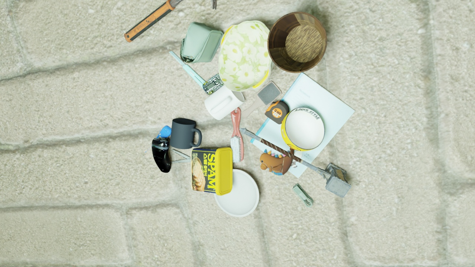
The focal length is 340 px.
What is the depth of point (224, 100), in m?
0.921
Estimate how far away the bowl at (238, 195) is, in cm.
104.6
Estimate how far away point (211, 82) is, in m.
0.978
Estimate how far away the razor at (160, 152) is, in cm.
107.7
